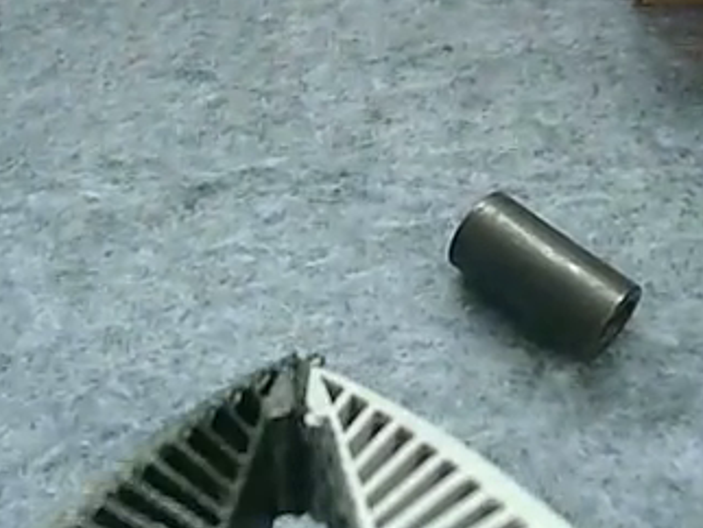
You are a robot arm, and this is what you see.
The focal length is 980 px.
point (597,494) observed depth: 18.0 cm
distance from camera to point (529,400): 19.0 cm
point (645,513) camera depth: 17.7 cm
